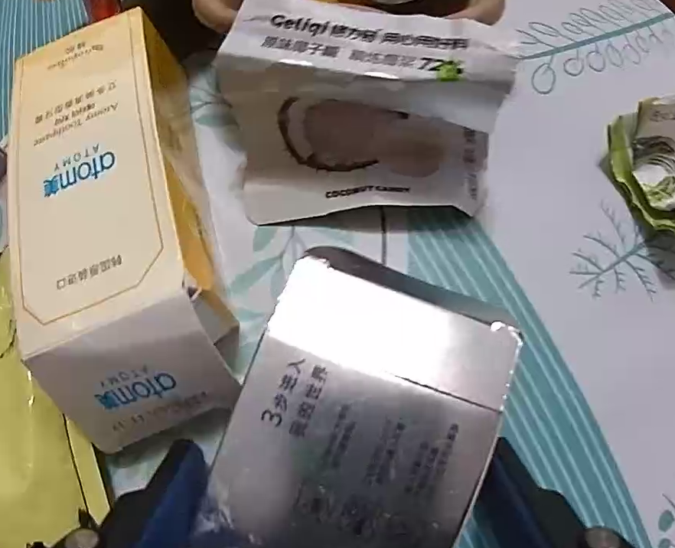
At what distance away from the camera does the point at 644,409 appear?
121 mm

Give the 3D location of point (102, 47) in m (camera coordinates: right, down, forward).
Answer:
(-0.080, -0.080, 0.133)

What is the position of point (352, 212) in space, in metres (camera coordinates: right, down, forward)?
(0.005, -0.020, 0.151)

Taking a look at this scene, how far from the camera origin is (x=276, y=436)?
0.322 feet

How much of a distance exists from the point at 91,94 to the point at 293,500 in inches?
5.17

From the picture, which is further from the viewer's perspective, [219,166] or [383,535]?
[219,166]

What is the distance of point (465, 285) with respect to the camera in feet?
0.46

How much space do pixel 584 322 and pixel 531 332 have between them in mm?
19

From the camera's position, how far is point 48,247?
0.354 ft

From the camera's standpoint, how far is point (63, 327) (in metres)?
0.10

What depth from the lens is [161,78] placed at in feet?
0.46

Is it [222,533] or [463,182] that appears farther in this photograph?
[463,182]

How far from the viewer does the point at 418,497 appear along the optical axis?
94 millimetres

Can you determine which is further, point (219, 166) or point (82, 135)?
point (219, 166)

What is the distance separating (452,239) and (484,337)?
0.156 ft

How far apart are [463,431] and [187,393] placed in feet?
0.23

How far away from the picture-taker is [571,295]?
135 millimetres

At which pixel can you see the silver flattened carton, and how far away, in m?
(360, 445), 0.097 m
